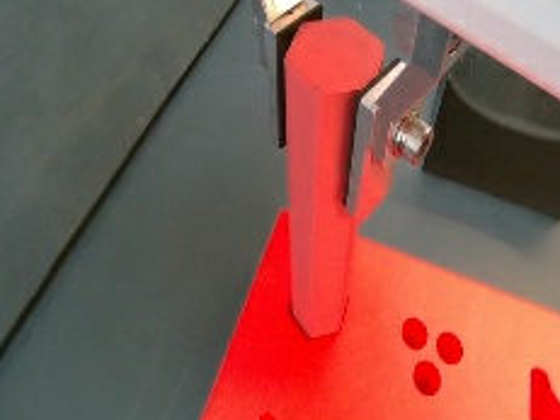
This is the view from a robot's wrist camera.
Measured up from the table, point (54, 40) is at 7.3 cm.
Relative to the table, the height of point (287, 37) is 17.8 cm.
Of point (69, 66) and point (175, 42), point (69, 66) is higher.
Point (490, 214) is 0.0 cm above the table.
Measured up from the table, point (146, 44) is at 3.5 cm.
